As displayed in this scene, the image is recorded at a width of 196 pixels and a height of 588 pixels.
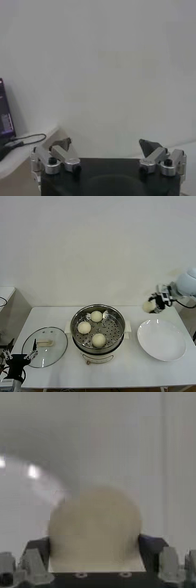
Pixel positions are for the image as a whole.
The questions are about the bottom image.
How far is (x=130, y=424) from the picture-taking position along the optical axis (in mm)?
534

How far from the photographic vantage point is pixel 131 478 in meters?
0.536

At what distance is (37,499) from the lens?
1.471 ft

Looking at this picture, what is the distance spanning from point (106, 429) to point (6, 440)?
6.65 inches

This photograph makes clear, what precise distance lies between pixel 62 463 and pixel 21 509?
95 millimetres

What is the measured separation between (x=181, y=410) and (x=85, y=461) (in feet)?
0.646

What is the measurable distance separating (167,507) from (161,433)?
137 mm

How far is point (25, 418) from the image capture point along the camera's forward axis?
0.447 metres

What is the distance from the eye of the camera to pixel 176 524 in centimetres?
55.9

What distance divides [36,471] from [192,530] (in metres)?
0.277

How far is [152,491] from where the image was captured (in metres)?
0.558

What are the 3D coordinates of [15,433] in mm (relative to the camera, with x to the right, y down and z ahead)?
(-122, -83, 440)

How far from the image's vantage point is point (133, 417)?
0.537 meters

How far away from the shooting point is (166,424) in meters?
0.567

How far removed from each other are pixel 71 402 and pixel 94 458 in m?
0.096

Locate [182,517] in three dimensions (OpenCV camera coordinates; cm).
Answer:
(14.6, 4.8, 54.4)

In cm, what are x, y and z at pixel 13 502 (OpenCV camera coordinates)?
(-12.2, 1.7, 43.6)

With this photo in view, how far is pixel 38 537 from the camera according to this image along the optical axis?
0.456m
